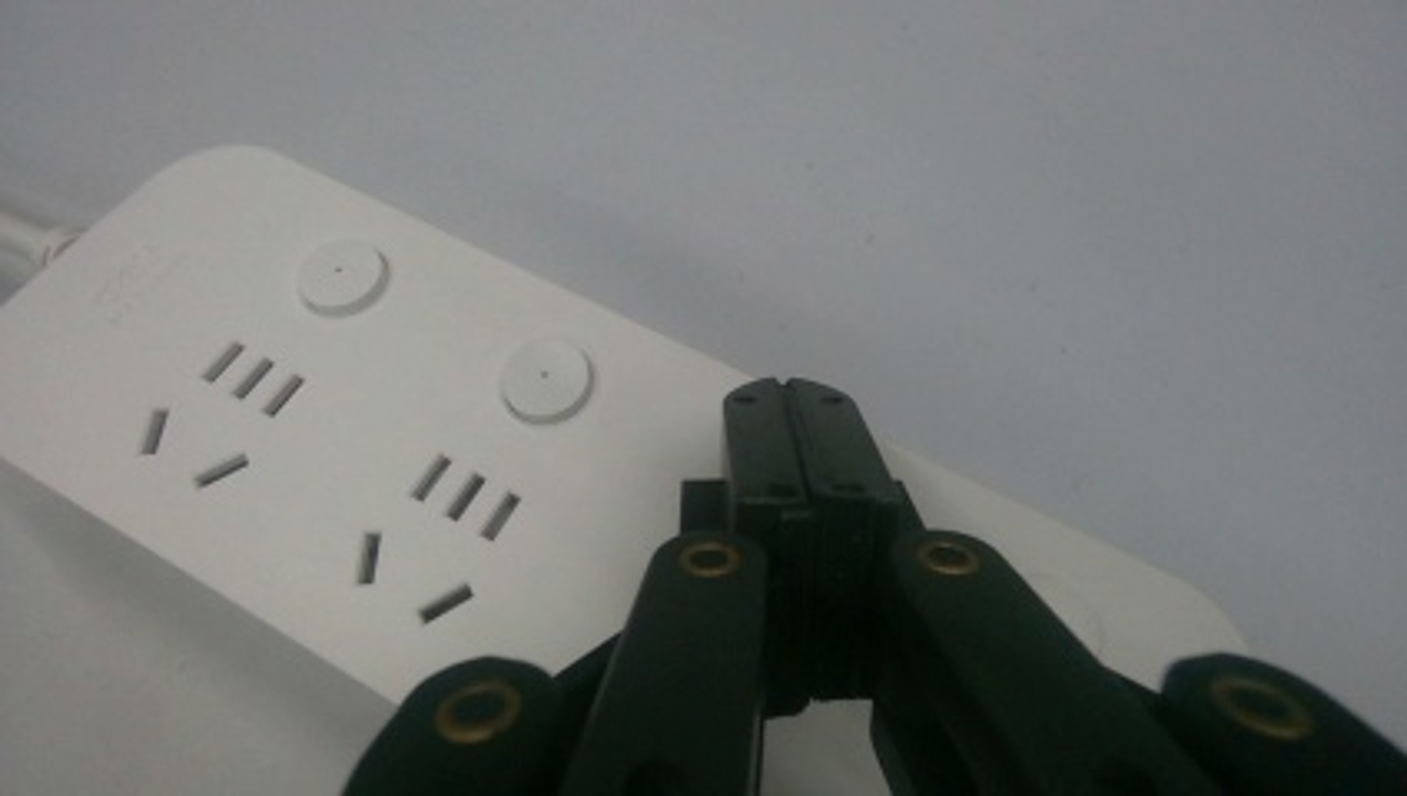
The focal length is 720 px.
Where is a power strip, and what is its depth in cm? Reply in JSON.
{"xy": [393, 439], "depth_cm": 11.1}
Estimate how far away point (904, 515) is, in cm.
7.8
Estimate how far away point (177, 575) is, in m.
0.131
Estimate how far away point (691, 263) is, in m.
0.164
